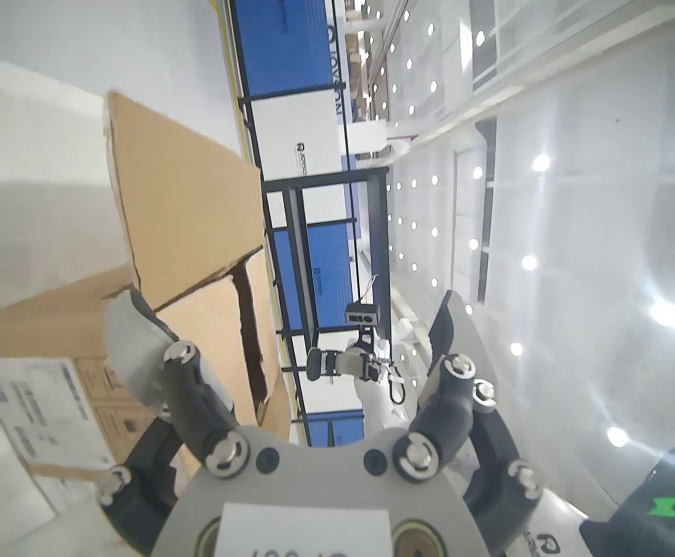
Operator: What's the distance to point (x=221, y=117) from the camera position?
Robot: roughly 220 centimetres
Operator: What's the distance to point (x=495, y=246) from the camera position?
Robot: roughly 454 centimetres
Operator: What's the distance to point (x=106, y=506) from the camera position?
Robot: roughly 6 centimetres
Operator: What's the distance to point (x=416, y=283) from the camera position?
Robot: roughly 654 centimetres
Operator: What's the distance to point (x=548, y=429) from the camera position?
Robot: roughly 406 centimetres
Operator: What's the distance to point (x=477, y=85) from the camera position?
Robot: roughly 384 centimetres
Operator: So how far away from us is point (x=548, y=95) in this picture?
Robot: roughly 335 centimetres
Operator: Measure point (x=106, y=506) to point (x=495, y=246), straight line.
Robot: roughly 558 centimetres
